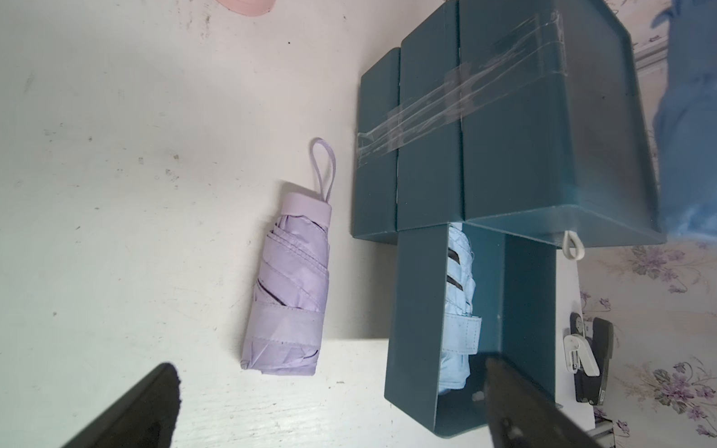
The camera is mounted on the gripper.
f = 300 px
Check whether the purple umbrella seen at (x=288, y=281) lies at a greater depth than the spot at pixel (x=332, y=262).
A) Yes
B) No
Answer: B)
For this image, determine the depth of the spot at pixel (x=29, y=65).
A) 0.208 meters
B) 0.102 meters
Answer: A)
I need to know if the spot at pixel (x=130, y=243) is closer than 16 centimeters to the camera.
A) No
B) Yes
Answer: A)
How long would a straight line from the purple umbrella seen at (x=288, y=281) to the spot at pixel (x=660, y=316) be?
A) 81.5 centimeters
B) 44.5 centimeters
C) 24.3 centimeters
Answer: A)
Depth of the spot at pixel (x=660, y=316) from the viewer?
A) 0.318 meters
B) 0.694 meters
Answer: B)
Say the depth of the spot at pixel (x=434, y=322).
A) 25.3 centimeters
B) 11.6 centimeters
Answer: A)
